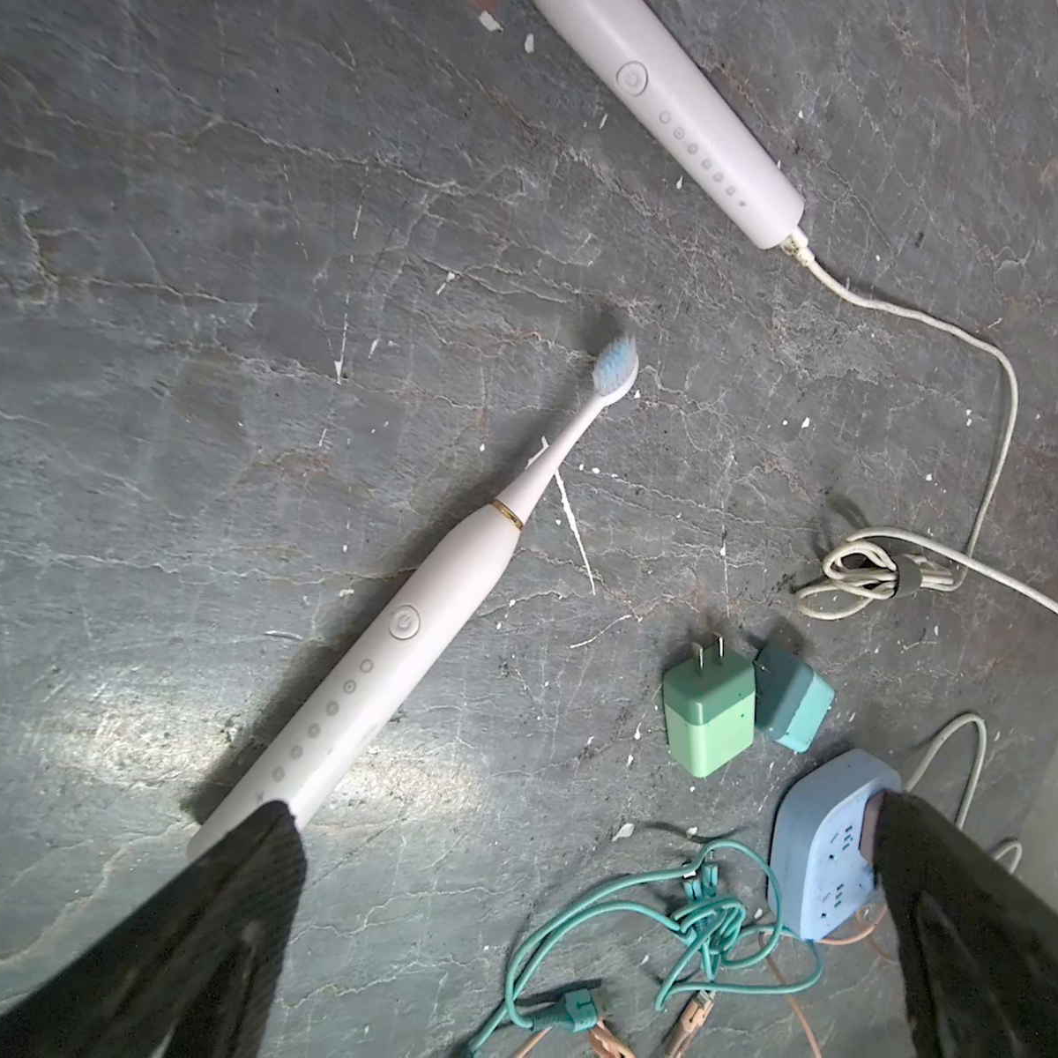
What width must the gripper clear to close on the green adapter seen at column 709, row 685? Around 44 millimeters
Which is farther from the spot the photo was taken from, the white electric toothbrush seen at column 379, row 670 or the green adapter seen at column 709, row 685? The green adapter
